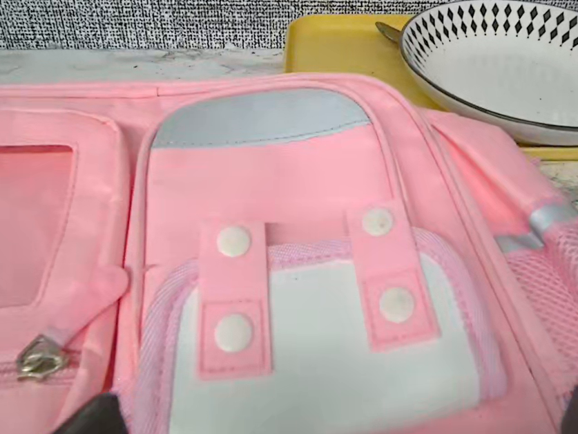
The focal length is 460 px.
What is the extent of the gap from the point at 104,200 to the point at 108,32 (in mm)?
317

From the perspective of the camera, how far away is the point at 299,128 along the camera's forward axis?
0.749 ft

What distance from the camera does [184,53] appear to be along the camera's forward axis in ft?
1.504

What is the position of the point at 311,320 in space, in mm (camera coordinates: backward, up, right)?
(-161, -31, 9)

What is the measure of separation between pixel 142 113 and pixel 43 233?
0.077m

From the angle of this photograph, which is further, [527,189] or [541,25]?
[541,25]

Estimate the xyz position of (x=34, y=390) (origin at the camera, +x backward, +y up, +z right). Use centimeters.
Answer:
(-15.5, -4.6, -7.4)

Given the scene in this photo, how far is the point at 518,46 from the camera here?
39.2 cm

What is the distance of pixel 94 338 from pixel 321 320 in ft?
0.243

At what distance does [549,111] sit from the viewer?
0.343 metres

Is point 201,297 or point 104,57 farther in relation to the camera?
point 104,57

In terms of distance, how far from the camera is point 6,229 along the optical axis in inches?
7.98

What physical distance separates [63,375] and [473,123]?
0.215 meters

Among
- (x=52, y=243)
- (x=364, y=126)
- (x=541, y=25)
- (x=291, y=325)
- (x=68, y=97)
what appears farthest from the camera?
(x=541, y=25)

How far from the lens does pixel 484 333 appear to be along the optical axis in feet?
0.501

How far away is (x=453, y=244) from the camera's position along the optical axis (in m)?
0.183

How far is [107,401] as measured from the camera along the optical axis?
10.1 centimetres

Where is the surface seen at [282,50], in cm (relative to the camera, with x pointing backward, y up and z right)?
(-45.0, 15.4, -0.4)

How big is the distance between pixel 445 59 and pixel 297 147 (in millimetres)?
230

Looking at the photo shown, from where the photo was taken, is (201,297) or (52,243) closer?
(201,297)

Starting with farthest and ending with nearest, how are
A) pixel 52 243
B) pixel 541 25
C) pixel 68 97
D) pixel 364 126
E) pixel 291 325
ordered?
pixel 541 25 → pixel 68 97 → pixel 364 126 → pixel 52 243 → pixel 291 325

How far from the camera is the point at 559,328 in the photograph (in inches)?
6.55

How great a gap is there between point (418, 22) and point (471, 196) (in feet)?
0.771
